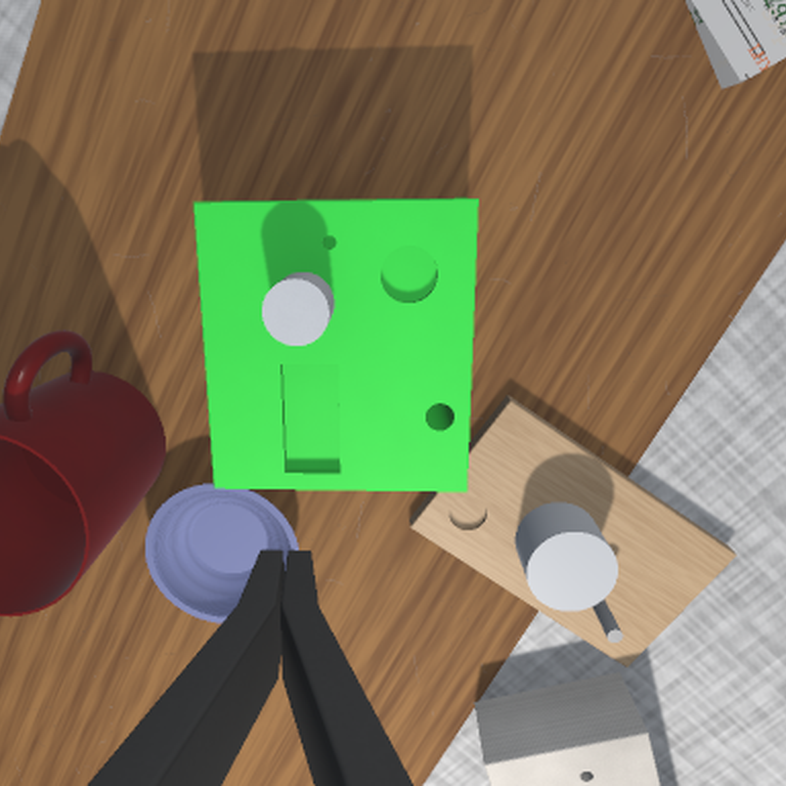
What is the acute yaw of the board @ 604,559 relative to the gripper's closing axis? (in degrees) 33
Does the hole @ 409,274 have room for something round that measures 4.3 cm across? Nope
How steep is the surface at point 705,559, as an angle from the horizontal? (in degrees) 0
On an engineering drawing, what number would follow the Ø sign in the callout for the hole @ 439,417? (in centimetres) 1.3
